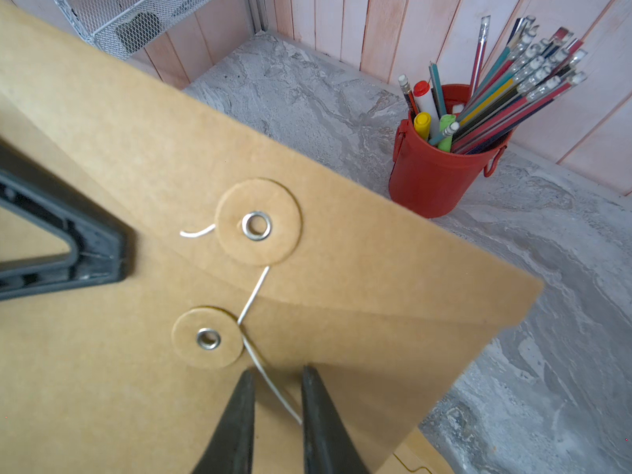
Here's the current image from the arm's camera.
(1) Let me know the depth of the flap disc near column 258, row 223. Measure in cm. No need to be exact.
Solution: About 7 centimetres from the camera.
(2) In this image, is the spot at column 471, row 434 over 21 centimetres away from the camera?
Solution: Yes.
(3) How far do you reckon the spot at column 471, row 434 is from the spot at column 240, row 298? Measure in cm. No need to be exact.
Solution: Roughly 31 centimetres in a straight line.
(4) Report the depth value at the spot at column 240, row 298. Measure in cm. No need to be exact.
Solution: 8 centimetres from the camera.
